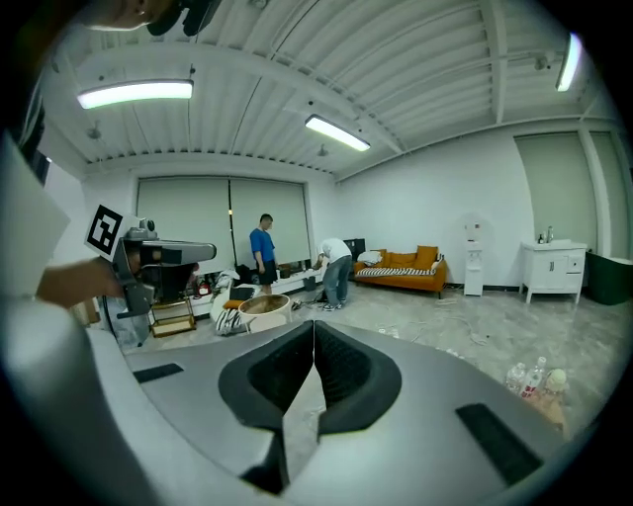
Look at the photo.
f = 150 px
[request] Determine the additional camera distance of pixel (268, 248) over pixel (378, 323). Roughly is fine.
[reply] From the camera, pixel (268, 248) is more distant than pixel (378, 323) by 0.7 m.
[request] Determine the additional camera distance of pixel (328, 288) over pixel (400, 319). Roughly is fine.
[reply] From the camera, pixel (328, 288) is more distant than pixel (400, 319) by 0.5 m.
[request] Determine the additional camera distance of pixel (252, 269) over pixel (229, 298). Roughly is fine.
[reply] From the camera, pixel (252, 269) is more distant than pixel (229, 298) by 0.7 m.
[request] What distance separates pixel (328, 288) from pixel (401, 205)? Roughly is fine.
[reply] Taking depth into account, pixel (328, 288) and pixel (401, 205) are 2.2 m apart.
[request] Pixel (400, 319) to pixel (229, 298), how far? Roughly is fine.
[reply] Pixel (400, 319) and pixel (229, 298) are 2.5 m apart.
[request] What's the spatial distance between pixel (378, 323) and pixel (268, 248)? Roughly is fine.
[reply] Pixel (268, 248) lies at a distance from pixel (378, 323) of about 1.9 m.
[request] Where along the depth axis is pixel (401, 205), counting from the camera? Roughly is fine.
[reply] Pixel (401, 205) appears at a camera distance of 2.8 m.
